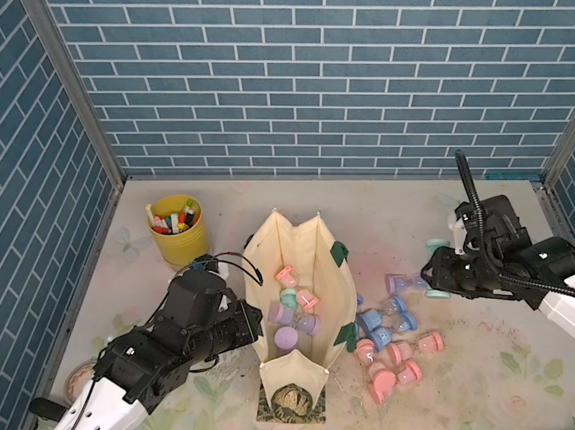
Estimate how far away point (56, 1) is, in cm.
89.9
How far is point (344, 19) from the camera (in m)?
0.924
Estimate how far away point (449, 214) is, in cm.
116.0
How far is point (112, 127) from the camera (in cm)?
112.9
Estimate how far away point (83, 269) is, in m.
1.096
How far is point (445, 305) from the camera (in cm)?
99.3
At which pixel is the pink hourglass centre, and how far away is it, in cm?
(307, 301), 93.6 cm
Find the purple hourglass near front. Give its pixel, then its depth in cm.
(308, 323), 91.4 cm
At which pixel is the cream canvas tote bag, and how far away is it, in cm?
(302, 286), 100.3 cm
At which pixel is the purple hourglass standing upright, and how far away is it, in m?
(286, 337), 0.831 m
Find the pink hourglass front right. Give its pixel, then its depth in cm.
(434, 340), 90.2 cm
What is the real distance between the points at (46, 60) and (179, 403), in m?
0.757
